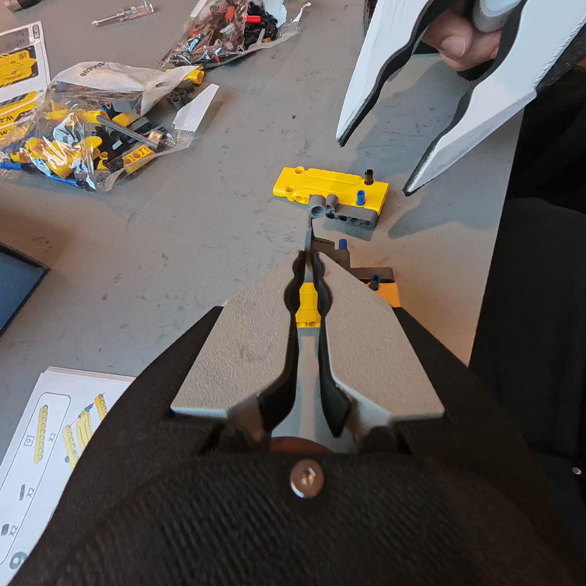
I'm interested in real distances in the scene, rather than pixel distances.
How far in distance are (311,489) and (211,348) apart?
0.044 meters

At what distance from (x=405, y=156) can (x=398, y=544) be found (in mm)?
213

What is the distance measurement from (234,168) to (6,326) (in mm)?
174

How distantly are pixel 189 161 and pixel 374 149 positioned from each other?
0.138 meters

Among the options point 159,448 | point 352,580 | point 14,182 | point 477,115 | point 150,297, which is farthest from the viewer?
point 14,182

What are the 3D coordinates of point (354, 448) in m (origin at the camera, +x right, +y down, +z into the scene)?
(0.030, 0.075, 0.140)

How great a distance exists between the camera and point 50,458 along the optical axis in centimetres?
15.5

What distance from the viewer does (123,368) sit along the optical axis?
0.168 metres

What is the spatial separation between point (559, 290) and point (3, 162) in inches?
17.63

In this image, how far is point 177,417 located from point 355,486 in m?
0.041

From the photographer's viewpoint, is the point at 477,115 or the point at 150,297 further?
the point at 150,297

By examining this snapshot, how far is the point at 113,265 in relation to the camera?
0.191 m

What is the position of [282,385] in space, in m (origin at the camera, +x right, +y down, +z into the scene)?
(-0.002, 0.023, 0.072)

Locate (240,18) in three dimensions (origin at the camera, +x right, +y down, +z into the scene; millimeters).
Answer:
(-45, -236, 236)

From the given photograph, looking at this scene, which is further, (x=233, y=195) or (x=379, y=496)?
(x=233, y=195)

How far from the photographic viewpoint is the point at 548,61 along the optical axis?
0.107 m

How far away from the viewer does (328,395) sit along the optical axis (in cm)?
7.5

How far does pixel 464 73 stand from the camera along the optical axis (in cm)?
20.2

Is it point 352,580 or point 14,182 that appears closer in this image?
point 352,580

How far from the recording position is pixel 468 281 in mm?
160

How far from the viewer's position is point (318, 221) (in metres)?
0.184

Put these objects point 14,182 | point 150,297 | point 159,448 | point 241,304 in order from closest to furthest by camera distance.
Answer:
1. point 159,448
2. point 241,304
3. point 150,297
4. point 14,182

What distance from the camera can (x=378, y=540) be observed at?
0.044 meters
